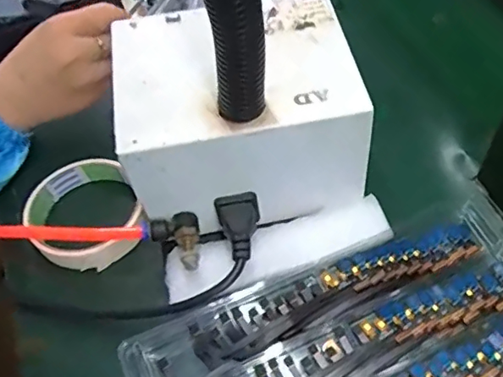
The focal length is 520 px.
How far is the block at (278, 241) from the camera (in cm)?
36.8
